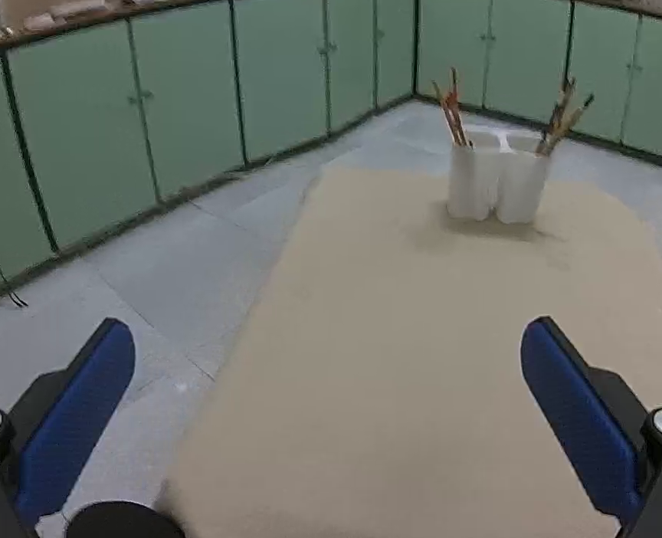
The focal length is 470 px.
Estimate how far the white two-cup utensil holder seen at [496, 179] lies from the spot at pixel [12, 249] in the physical scene.
Answer:
That's roughly 1.38 m.
What is the depth value of the beige cloth seen at [449, 382]?
Answer:
It's roughly 0.45 m from the lens.
So how far away from us is the white two-cup utensil holder seen at [496, 179] in this picture?
Answer:
I'd estimate 0.64 m.
Give me the depth of the spot at pixel [12, 249].
Answer:
Around 1.24 m.
What's the distance from my viewpoint to the spot at pixel [150, 125]?
Answer:
1.49 m.
How much distance separates the camera from the spot at pixel [506, 67]?
Answer:
About 2.27 m from the camera.
Compared with the spot at pixel [617, 306], is the spot at pixel [464, 479] closer to the camera?
Answer:
yep
